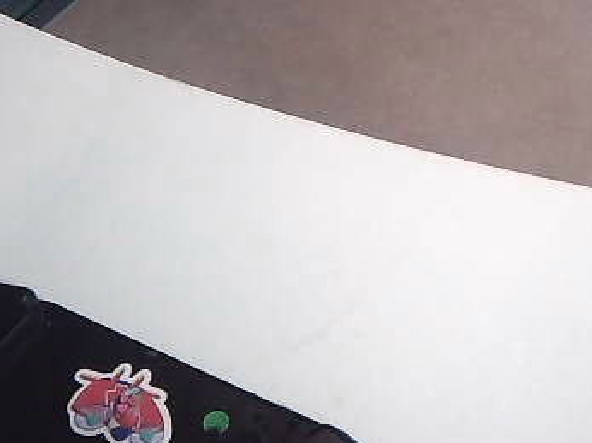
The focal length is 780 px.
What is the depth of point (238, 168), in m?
0.423
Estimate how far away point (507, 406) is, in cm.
32.0
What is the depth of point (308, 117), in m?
1.473
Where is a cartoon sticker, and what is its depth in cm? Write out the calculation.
Pixel: (115, 404)
Edge pixels: (74, 391), (169, 420)
Size in pixels = sqrt((169 - 74)^2 + (420 - 391)^2) = 99 px
Real size ≈ 4.2 cm
Depth = focal length * real size / size in pixels = 780 * 4.2 / 99 = 33.1 cm
